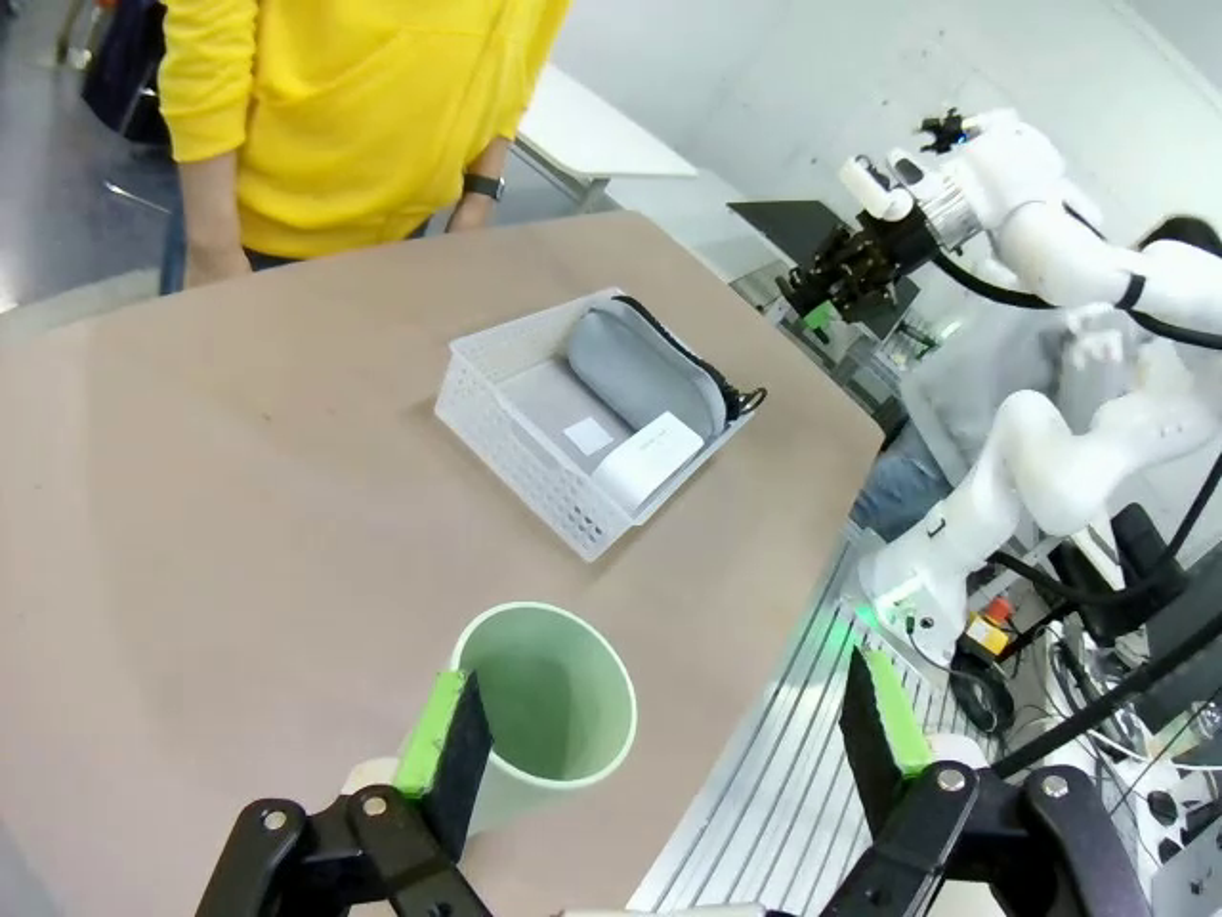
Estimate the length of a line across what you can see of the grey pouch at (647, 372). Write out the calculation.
Physical size ≈ 18.5 cm
Edge pixels: (578, 325), (725, 427)
Size in pixels = √((725 − 578)² + (427 − 325)²) = 179 px
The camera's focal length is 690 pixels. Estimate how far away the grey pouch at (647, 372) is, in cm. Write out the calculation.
Distance = focal length × physical size ÷ size in pixels = 690 × 18.5 ÷ 179 = 71.3 cm
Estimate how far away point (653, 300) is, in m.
0.971
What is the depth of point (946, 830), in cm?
7.8
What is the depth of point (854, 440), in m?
1.017
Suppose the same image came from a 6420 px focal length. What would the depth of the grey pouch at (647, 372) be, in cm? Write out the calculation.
Distance = focal length × physical size ÷ size in pixels = 6420 × 18.5 ÷ 179 = 663.5 cm
